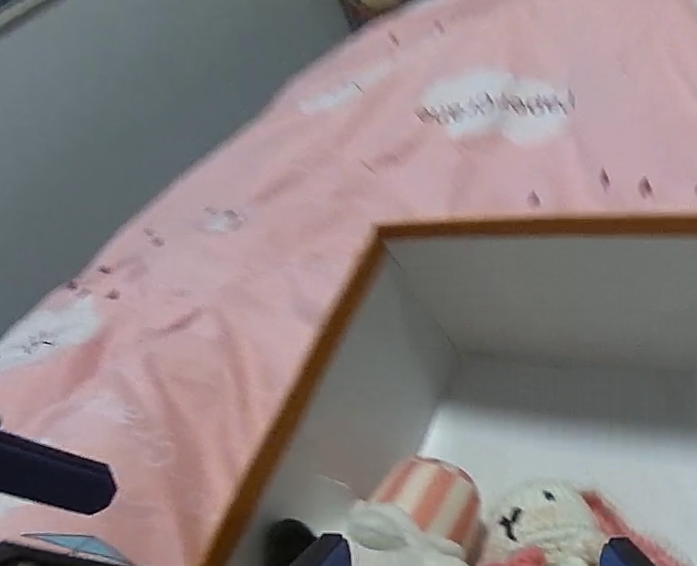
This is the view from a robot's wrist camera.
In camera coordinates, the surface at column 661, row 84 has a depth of 56.9 centimeters.
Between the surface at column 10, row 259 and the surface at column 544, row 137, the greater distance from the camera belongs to the surface at column 10, row 259.
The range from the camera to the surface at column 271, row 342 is 47.2 centimeters.
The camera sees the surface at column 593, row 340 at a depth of 35.2 centimeters.
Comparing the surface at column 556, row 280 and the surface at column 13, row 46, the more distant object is the surface at column 13, row 46.
